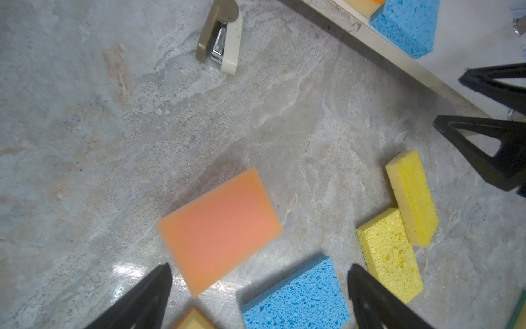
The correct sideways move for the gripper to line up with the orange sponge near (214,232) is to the left.
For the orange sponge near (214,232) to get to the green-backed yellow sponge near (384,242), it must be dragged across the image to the right.
